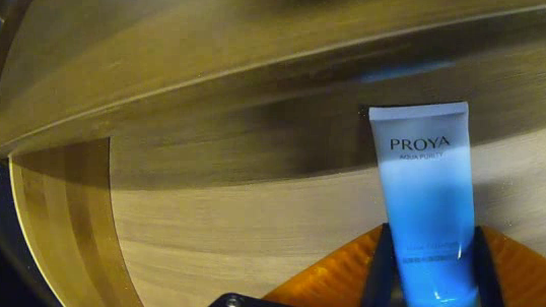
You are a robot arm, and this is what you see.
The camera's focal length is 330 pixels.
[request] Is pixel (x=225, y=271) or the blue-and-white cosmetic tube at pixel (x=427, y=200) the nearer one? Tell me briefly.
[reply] The blue-and-white cosmetic tube at pixel (x=427, y=200), it seems.
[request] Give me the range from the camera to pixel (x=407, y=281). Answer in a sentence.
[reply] I'd estimate 12.7 centimeters.
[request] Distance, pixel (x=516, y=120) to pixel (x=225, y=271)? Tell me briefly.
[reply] Looks like 18.4 centimeters.
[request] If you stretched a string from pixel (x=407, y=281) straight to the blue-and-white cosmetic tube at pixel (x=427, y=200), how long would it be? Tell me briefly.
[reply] Roughly 4.4 centimeters.
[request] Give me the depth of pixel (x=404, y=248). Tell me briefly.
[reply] Estimated at 12.6 centimeters.
